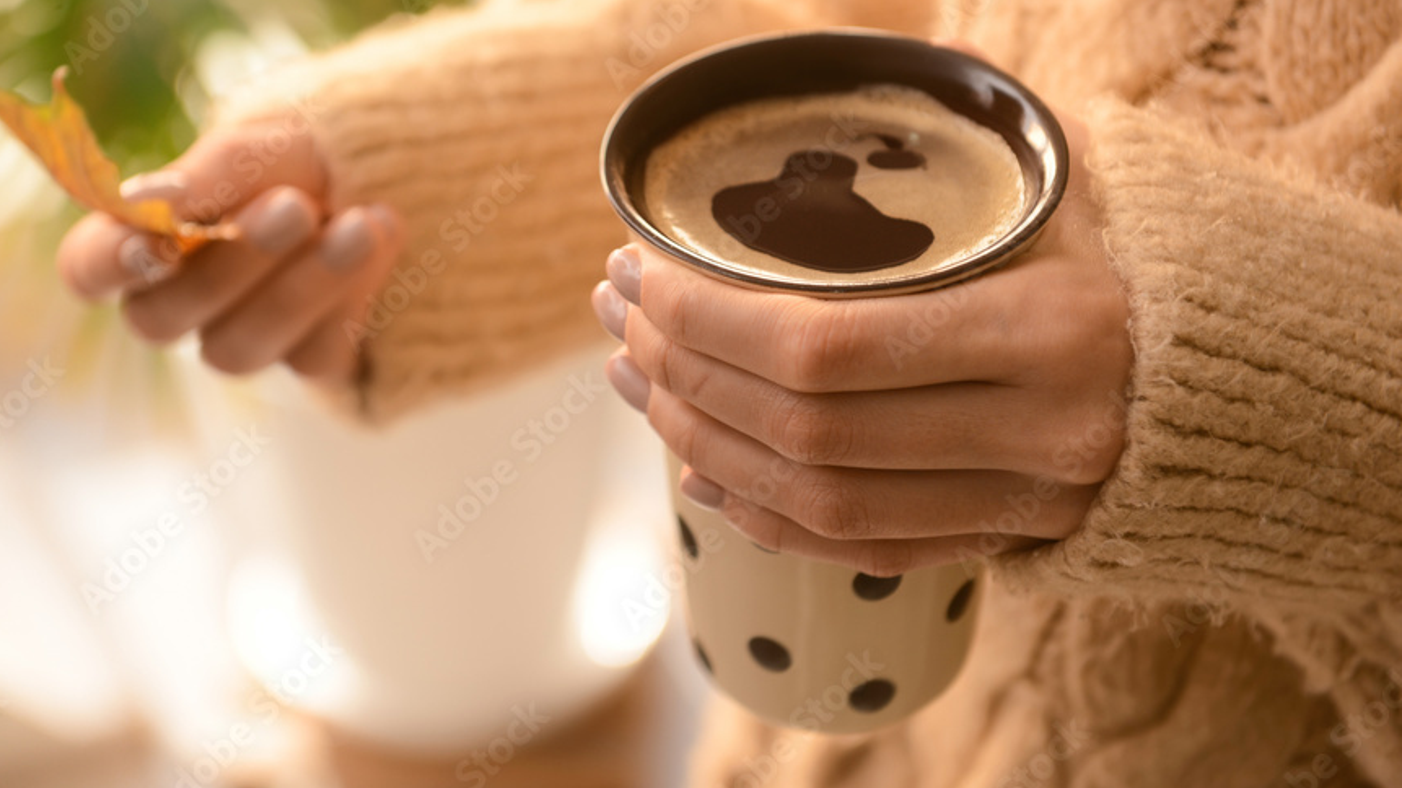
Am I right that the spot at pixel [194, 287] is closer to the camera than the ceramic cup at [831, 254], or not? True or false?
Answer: false
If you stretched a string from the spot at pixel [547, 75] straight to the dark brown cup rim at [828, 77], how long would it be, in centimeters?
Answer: ~10.5 cm
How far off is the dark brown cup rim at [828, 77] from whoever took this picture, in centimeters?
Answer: ~33.7 cm
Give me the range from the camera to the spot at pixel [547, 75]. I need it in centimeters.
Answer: ~42.4 cm
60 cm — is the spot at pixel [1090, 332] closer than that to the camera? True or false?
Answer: true
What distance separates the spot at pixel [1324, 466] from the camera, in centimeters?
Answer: ~31.4 cm
